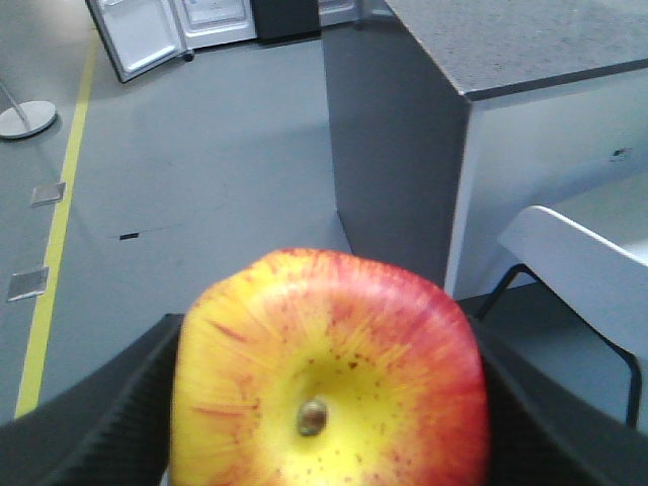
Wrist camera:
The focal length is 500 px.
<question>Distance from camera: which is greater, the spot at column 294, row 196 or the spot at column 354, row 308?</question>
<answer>the spot at column 294, row 196</answer>
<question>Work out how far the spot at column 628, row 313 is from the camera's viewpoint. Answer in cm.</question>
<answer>about 73.3 centimetres</answer>
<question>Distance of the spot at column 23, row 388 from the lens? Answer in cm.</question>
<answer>about 135.6 centimetres</answer>
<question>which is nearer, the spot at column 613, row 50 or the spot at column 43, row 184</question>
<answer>the spot at column 613, row 50</answer>
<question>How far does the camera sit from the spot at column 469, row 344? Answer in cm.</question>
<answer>about 9.7 centimetres</answer>
